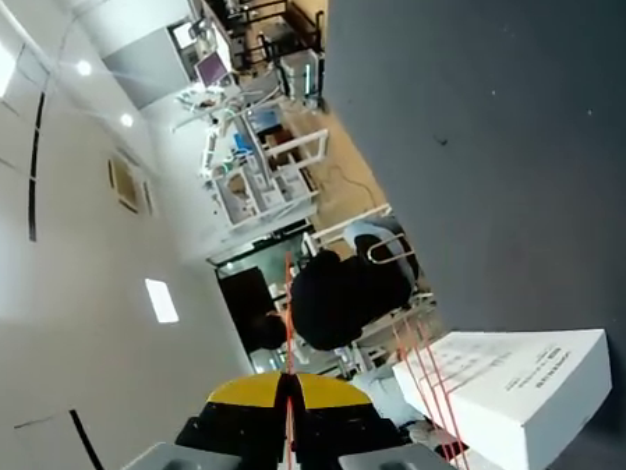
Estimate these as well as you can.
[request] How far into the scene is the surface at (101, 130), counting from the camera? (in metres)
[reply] 3.07
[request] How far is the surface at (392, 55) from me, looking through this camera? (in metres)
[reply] 0.28
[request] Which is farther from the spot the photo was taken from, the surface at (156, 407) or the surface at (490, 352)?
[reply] surface at (156, 407)
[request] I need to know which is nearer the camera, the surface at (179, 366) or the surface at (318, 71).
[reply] surface at (318, 71)
